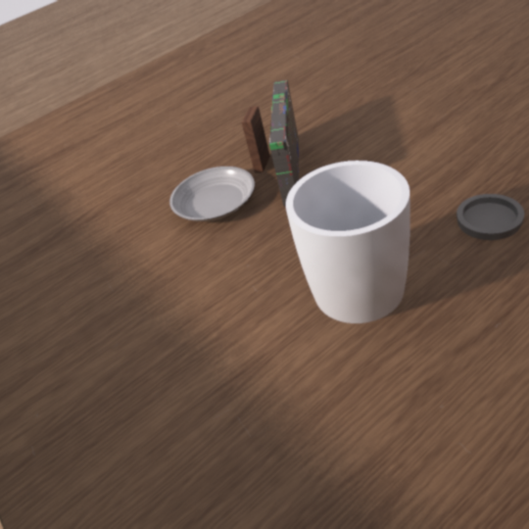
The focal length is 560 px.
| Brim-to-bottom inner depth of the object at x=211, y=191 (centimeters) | 1.3 cm |
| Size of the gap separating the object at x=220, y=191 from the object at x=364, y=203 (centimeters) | 11.7 cm |
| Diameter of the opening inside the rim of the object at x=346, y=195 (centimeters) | 7.6 cm |
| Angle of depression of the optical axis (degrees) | 42 deg |
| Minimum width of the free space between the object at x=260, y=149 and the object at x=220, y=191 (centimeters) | 1.5 cm |
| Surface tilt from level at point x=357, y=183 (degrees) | 89 deg |
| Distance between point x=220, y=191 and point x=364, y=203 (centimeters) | 20.1 cm |
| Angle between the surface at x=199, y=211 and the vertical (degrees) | 90 deg |
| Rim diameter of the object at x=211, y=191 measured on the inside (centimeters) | 8.4 cm |
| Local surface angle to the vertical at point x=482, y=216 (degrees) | 90 deg |
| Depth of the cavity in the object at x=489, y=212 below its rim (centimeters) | 0.6 cm |
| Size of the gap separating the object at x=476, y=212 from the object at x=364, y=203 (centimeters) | 6.9 cm |
